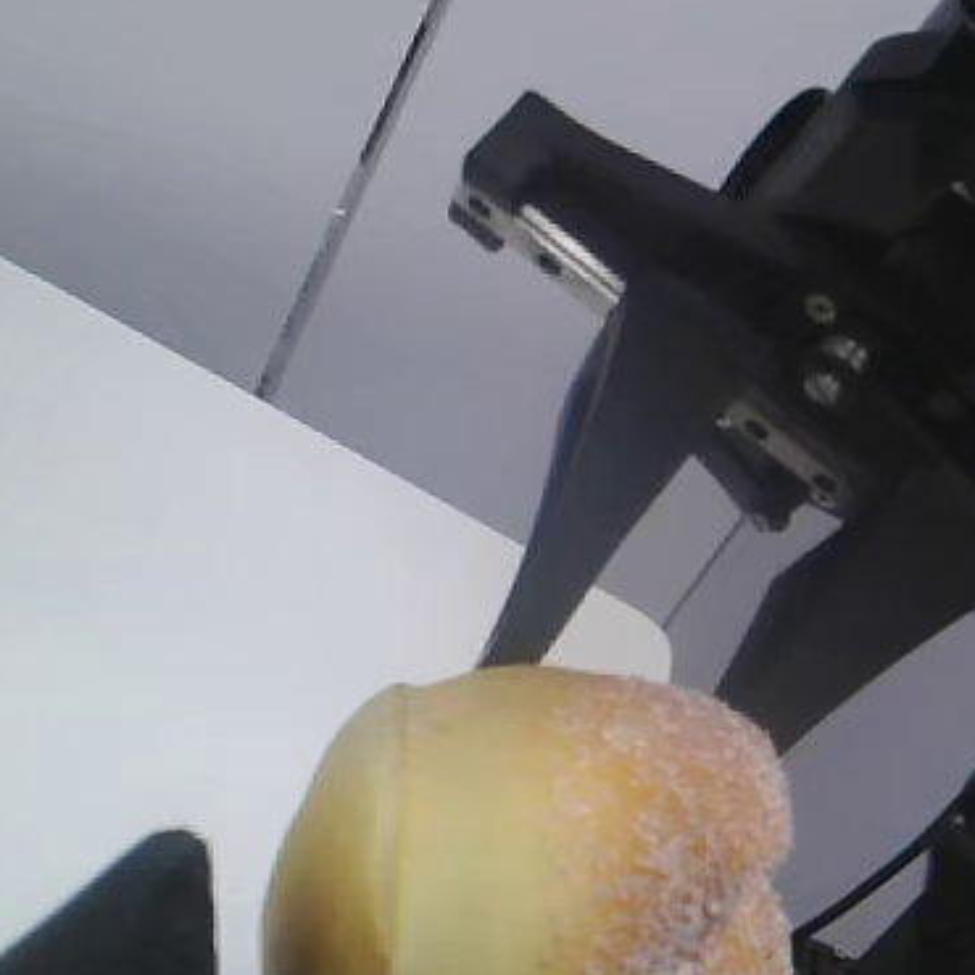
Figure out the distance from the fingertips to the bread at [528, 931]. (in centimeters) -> 1.5 centimeters
